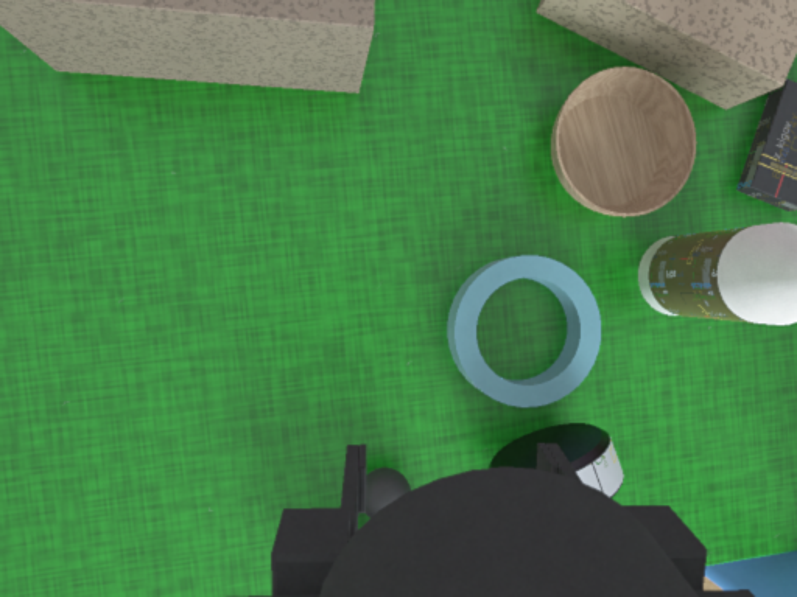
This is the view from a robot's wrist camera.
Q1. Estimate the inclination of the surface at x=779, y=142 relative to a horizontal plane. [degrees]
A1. 0 deg

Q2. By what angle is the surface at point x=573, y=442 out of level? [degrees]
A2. 90 deg

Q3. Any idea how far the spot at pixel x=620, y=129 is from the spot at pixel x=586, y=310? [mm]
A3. 138mm

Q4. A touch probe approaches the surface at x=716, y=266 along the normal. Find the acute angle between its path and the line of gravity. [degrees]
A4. 90 deg

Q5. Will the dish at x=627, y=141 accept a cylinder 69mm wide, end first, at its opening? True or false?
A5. true

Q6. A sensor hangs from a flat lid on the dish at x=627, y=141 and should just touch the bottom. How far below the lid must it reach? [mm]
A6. 30mm

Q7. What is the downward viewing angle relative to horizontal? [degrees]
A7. 82 deg

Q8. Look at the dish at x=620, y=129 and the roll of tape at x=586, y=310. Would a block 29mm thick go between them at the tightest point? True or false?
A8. true

